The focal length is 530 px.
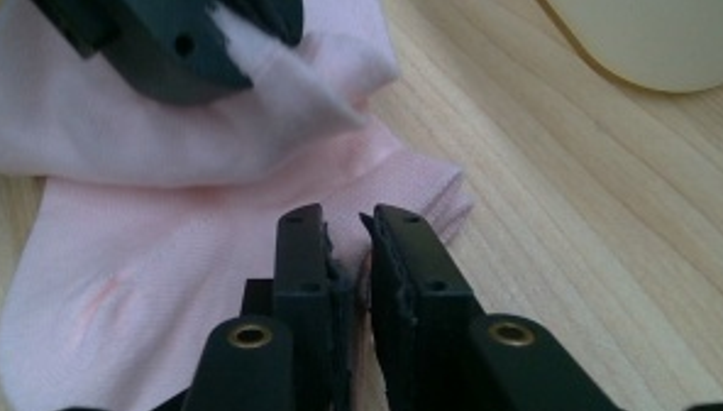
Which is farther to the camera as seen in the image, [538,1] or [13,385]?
[538,1]

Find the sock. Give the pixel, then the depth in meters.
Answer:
(140, 287), 0.096 meters

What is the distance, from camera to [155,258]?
0.324ft

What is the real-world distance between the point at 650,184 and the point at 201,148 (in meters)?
0.116

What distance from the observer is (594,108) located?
157 millimetres

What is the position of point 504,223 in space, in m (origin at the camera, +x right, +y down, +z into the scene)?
(0.034, 0.005, 0.135)

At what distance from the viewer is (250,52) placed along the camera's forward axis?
82mm

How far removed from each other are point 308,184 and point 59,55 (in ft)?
0.173

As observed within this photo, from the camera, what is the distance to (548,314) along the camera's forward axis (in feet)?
0.409

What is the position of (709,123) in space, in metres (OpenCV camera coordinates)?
(0.097, -0.023, 0.160)

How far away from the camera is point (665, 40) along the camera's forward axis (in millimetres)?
144

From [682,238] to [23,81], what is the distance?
15.1 centimetres

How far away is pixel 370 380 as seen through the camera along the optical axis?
0.332 ft

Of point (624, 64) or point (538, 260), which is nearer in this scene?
point (538, 260)

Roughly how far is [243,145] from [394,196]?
3.3 cm

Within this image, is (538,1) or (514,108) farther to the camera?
(538,1)

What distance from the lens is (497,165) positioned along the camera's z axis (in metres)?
0.143

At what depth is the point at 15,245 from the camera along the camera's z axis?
0.112 metres
